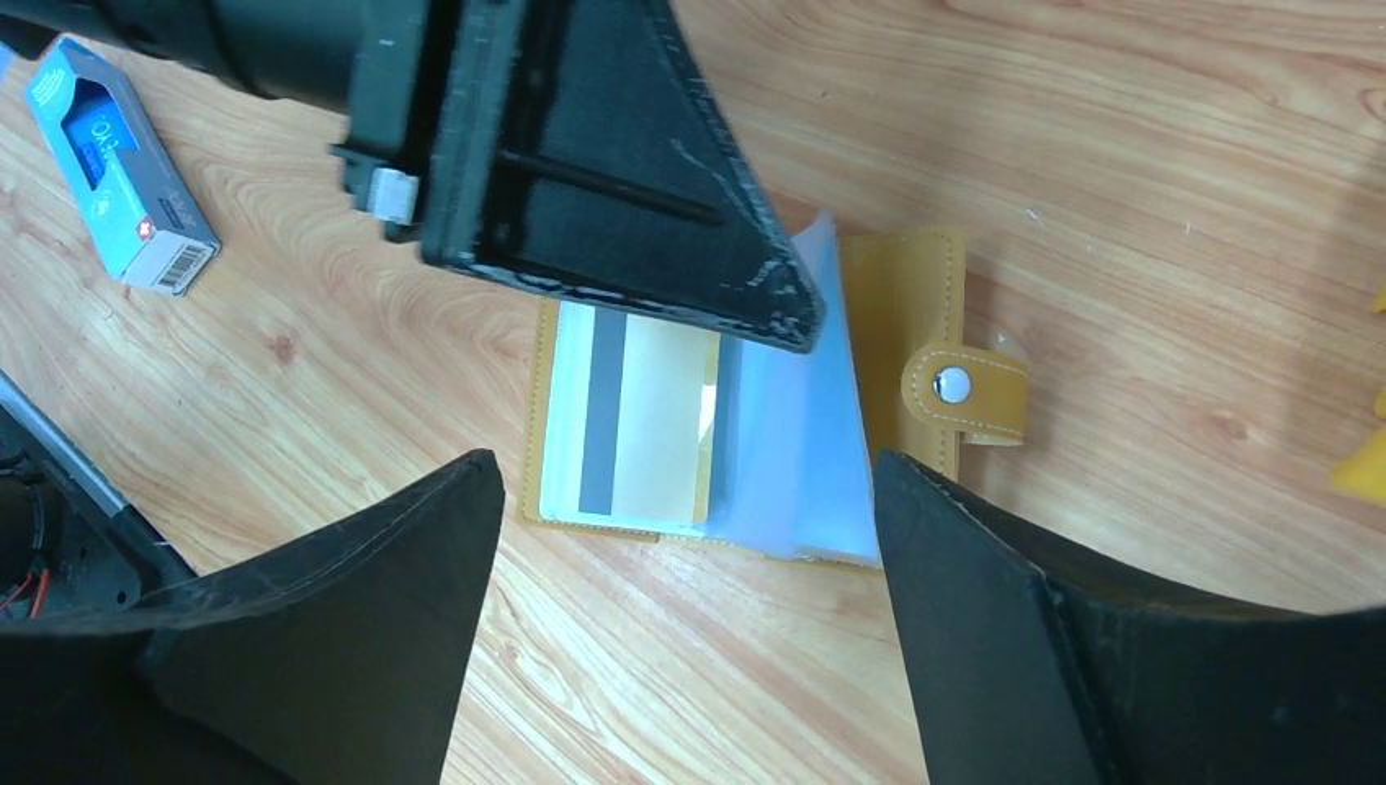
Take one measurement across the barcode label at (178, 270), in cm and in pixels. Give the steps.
True span ≈ 3.0 cm
Edge pixels: (164, 287), (201, 245)
Span in pixels = √((201 − 164)² + (287 − 245)²) = 56 px
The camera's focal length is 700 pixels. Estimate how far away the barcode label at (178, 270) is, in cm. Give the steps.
Depth = focal length × true span ÷ span in pixels = 700 × 3.0 ÷ 56 = 37.5 cm
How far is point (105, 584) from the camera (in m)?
0.342
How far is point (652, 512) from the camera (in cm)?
23.7
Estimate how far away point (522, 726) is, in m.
0.260
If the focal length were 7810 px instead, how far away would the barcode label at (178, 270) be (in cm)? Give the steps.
Depth = focal length × true span ÷ span in pixels = 7810 × 3.0 ÷ 56 = 418.4 cm
